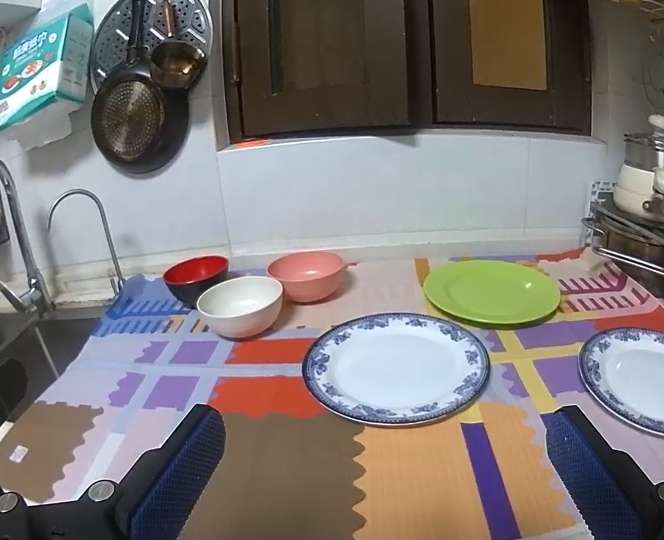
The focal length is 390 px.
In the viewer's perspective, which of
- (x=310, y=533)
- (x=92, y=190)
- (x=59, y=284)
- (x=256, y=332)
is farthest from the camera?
(x=59, y=284)

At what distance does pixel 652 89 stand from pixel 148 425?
3.229ft

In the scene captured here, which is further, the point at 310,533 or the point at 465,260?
the point at 465,260

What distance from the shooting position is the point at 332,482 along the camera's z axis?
1.018 feet

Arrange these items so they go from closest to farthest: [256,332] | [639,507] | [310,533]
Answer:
[639,507], [310,533], [256,332]

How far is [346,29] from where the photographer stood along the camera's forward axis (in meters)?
0.627

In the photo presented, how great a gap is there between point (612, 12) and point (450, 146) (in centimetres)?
46.8

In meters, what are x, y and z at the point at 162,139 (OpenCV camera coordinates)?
(-0.318, -0.240, 0.655)

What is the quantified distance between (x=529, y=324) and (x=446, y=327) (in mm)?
127

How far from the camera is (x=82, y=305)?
75.5 cm

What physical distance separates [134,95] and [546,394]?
794 mm

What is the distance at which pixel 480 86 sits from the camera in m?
0.674

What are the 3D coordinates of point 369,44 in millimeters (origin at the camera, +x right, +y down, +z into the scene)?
(51, -380, 586)

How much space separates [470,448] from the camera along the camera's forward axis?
324 millimetres

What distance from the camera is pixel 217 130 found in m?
0.692

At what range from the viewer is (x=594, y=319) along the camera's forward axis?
490mm

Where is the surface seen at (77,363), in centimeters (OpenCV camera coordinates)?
(-41.6, 14.1, 52.6)

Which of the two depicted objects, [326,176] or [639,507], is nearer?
[639,507]

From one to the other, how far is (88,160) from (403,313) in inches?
28.06

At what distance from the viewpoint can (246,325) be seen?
0.519 m

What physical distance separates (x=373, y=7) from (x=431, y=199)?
370 mm

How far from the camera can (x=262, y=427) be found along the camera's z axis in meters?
0.383
